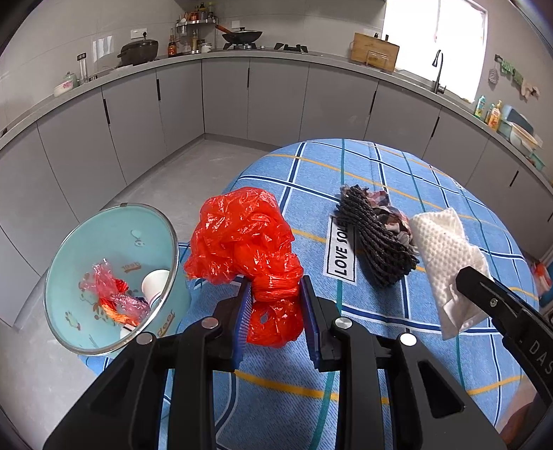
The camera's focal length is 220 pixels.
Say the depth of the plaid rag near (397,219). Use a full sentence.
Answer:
The depth at the plaid rag near (397,219) is 224mm.
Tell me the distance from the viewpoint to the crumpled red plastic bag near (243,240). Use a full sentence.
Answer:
Seen from the camera, the crumpled red plastic bag near (243,240) lies at a depth of 109mm.
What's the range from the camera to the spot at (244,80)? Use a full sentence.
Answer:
The depth at the spot at (244,80) is 1262mm.
